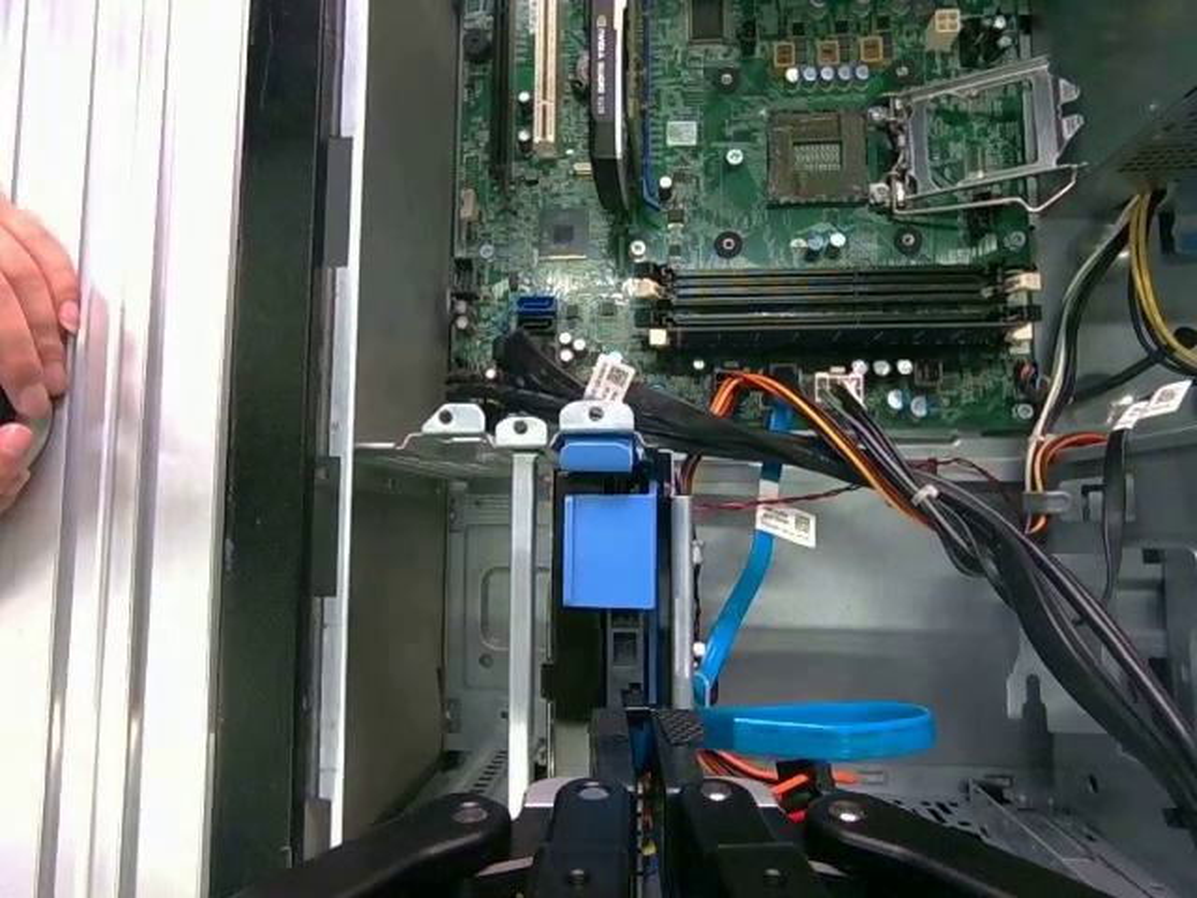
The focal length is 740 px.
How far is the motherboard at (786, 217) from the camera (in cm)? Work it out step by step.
Actual size ≈ 24.7 cm
Edge pixels: (457, 217), (1031, 217)
Size in pixels = 1031 - 457 = 574 px
Depth = focal length × actual size / size in pixels = 740 × 24.7 / 574 = 31.8 cm
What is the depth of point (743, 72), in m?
0.329
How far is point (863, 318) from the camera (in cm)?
30.2
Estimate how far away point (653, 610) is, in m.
0.178
